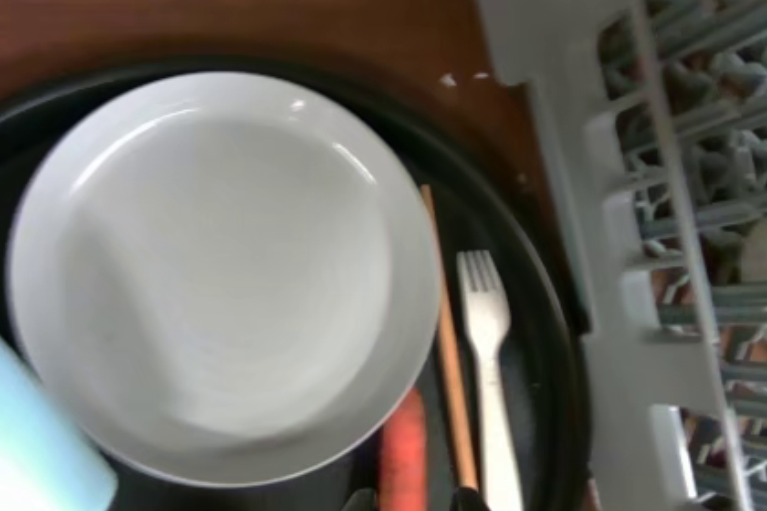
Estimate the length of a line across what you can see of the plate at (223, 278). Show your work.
True span ≈ 18.6 cm
Opposite edges: (84, 119), (367, 434)
Apparent span = √((367 − 84)² + (434 − 119)²) = 423 px
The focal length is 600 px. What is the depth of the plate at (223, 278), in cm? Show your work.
Distance from the camera = focal length × true span ÷ apparent span = 600 × 18.6 ÷ 423 = 26.4 cm
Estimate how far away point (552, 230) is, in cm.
35.7
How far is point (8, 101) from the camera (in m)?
0.236
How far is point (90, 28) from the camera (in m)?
0.266
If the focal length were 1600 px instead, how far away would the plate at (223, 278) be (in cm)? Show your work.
Distance from the camera = focal length × true span ÷ apparent span = 1600 × 18.6 ÷ 423 = 70.4 cm
